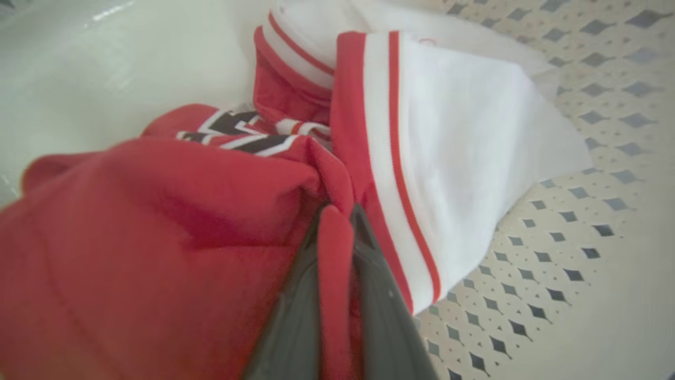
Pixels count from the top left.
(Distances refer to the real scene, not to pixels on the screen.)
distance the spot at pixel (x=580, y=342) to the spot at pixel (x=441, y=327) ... 2 inches
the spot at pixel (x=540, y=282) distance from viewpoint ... 4 inches
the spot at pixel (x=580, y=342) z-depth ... 4 inches
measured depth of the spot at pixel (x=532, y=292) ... 4 inches
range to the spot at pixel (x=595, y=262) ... 4 inches
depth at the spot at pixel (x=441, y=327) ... 4 inches
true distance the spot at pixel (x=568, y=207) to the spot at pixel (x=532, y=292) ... 2 inches
